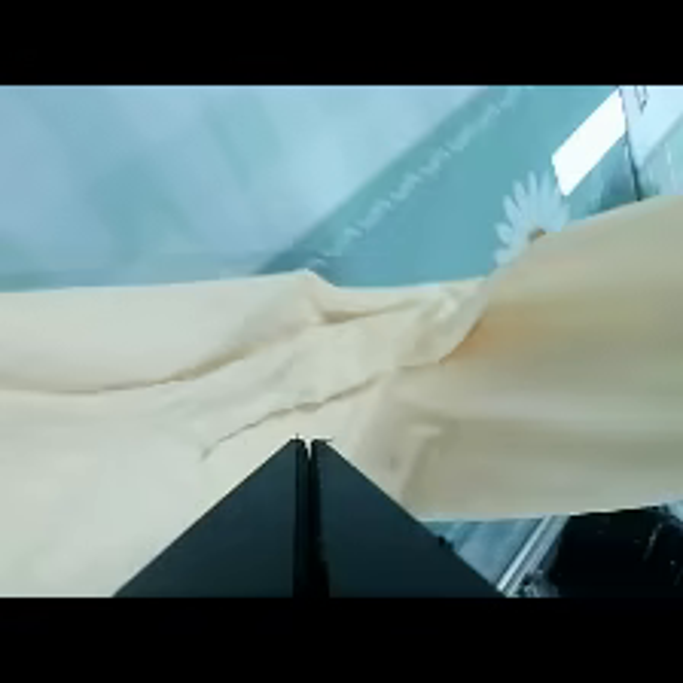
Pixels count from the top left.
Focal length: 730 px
[request] What's the z-distance of the point at 135,458 from the camera?
[reply] It's roughly 327 mm from the lens.
[request] I'd like to know which is nearer the camera: the point at 129,425 or the point at 547,580.
[reply] Going with the point at 129,425.
[request] What is the distance between the point at 102,449 and the point at 547,580, measured point to point?
[reply] About 441 mm, straight-line.
[request] Work out how far the point at 102,449 is from the camera's viewpoint.
[reply] 316 mm, roughly.
[request] i need the depth for the point at 614,160
[reply] 611 mm from the camera.
